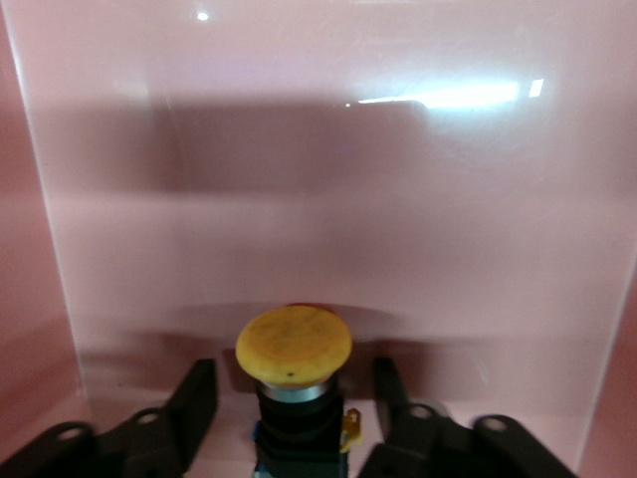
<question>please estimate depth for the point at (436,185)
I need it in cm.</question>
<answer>13.2 centimetres</answer>
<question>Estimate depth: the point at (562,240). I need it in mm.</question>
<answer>133 millimetres</answer>
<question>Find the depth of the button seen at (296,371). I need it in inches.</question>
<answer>4.9 inches</answer>
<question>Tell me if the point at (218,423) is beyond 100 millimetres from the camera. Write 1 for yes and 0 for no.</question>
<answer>1</answer>
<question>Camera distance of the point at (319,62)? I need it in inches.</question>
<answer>4.9 inches</answer>
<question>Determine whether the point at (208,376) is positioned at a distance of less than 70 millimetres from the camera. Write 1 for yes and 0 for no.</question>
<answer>0</answer>
